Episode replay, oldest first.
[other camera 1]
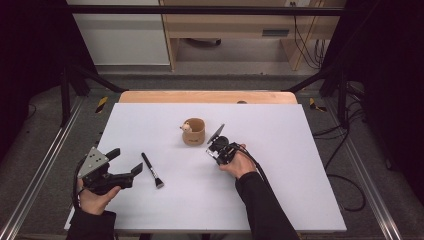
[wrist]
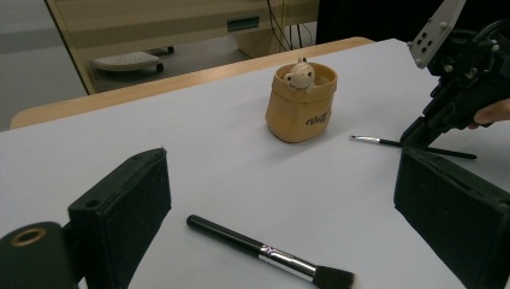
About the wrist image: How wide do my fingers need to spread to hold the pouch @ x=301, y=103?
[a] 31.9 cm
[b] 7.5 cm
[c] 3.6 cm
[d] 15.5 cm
b

